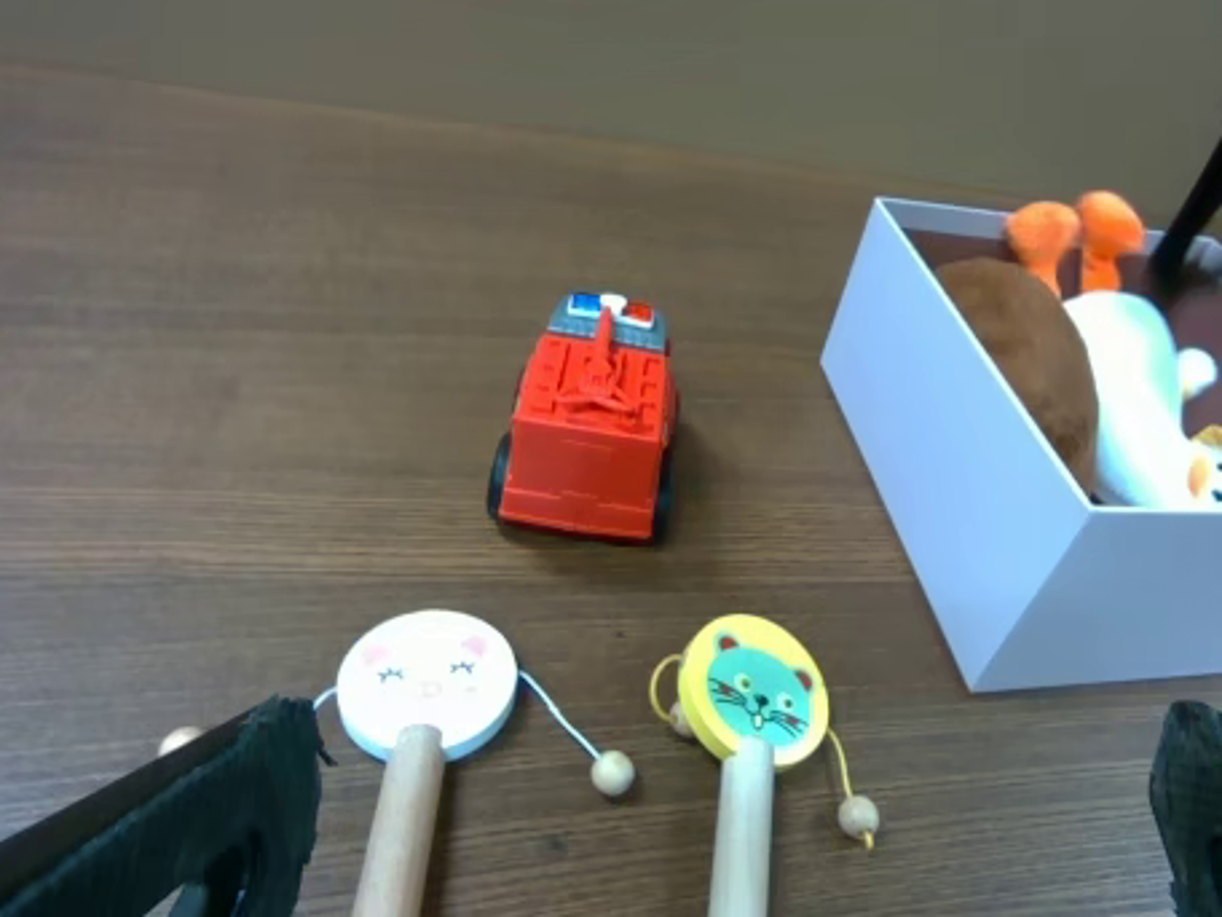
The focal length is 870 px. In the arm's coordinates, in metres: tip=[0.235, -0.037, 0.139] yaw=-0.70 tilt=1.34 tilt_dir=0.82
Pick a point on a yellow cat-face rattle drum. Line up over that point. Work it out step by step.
Yellow cat-face rattle drum: at (749, 687)
Where the gripper would land: below the picture
Gap right in the picture ≈ 0.033 m
Gap up in the picture ≈ 0.104 m
Picture right, in the arm's axes = (cos(yaw), sin(yaw)) = (cos(-0.70), sin(-0.70)) = (0.765, -0.644)
Picture up, in the arm's axes = (-sin(yaw), cos(yaw)) = (0.644, 0.765)
Move = gap right × picture right + gap up × picture up = 0.033 × (0.765, -0.644) + 0.104 × (0.644, 0.765) = (0.092, 0.058) m
New position = tip + move = (0.235, -0.037) + (0.092, 0.058) = (0.327, 0.021) m
Distance to move = √(0.092² + 0.058²) = 0.109 m
Lined up before moving (within 0.02 m)? 0.109 ≥ 0.02, so no
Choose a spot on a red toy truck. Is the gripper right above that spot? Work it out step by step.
Red toy truck: at (582, 483)
Where the gripper would land: below the picture
Gap right in the picture ≈ -0.027 m
Gap up in the picture ≈ 0.156 m
Picture right, in the arm's axes = (cos(yaw), sin(yaw)) = (cos(-0.70), sin(-0.70)) = (0.765, -0.644)
Picture up, in the arm's axes = (-sin(yaw), cos(yaw)) = (0.644, 0.765)
Move = gap right × picture right + gap up × picture up = -0.027 × (0.765, -0.644) + 0.156 × (0.644, 0.765) = (0.080, 0.137) m
New position = tip + move = (0.235, -0.037) + (0.080, 0.137) = (0.315, 0.100) m
Distance to move = √(0.080² + 0.137²) = 0.159 m
Lined up (within 0.02 m)? 0.159 ≥ 0.02, so no
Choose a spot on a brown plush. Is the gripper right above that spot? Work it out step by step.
Brown plush: at (1003, 301)
Where the gripper would land: below the picture
Gap right in the picture ≈ 0.124 m
Gap up in the picture ≈ 0.253 m
Picture right, in the arm's axes = (cos(yaw), sin(yaw)) = (cos(-0.70), sin(-0.70)) = (0.765, -0.644)
Picture up, in the arm's axes = (-sin(yaw), cos(yaw)) = (0.644, 0.765)
Move = gap right × picture right + gap up × picture up = 0.124 × (0.765, -0.644) + 0.253 × (0.644, 0.765) = (0.258, 0.114) m
New position = tip + move = (0.235, -0.037) + (0.258, 0.114) = (0.493, 0.077) m
Distance to move = √(0.258² + 0.114²) = 0.282 m
Lined up (within 0.02 m)? 0.282 ≥ 0.02, so no
